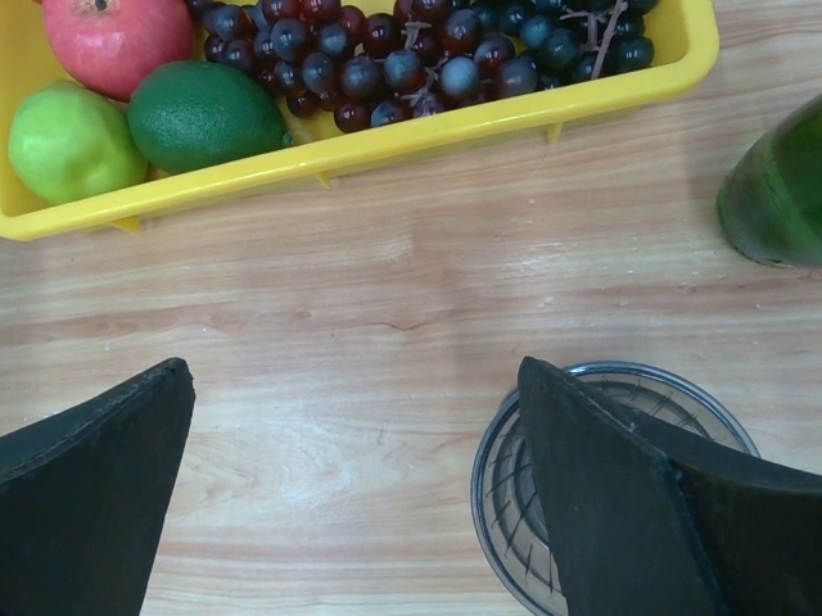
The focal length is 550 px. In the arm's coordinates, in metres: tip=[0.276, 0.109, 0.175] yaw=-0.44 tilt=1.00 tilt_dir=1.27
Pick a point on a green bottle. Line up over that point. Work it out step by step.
Green bottle: pixel (812, 193)
Spot straight below the gripper: (411, 366)
Gap right in the image ≈ 0.158 m
Gap up in the image ≈ 0.062 m
Image right, in the arm's axes = (cos(yaw), sin(yaw)) = (cos(-0.44), sin(-0.44)) = (0.905, -0.426)
Image up, in the arm's axes = (-sin(yaw), cos(yaw)) = (0.426, 0.905)
Move = gap right × image right + gap up × image up = 0.158 × (0.905, -0.426) + 0.062 × (0.426, 0.905) = (0.169, -0.011) m
Goal = tip + move = (0.276, 0.109) + (0.169, -0.011) = (0.445, 0.098) m
Distance to move = √(0.169² + (-0.011)²) = 0.169 m
Already lined up (within 0.02 m)? 0.169 ≥ 0.02, so no
